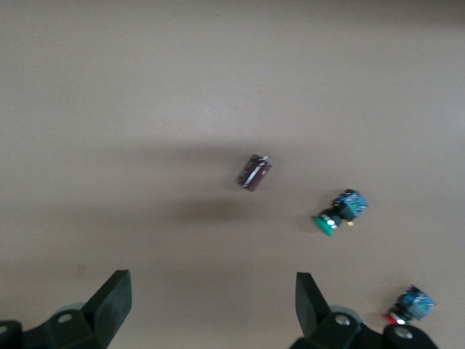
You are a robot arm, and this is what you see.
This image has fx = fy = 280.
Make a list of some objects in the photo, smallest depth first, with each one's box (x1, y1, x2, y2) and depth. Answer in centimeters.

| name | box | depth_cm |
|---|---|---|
| small dark red block | [236, 154, 272, 191] | 42.0 |
| black motor with green cap | [314, 189, 368, 236] | 43.5 |

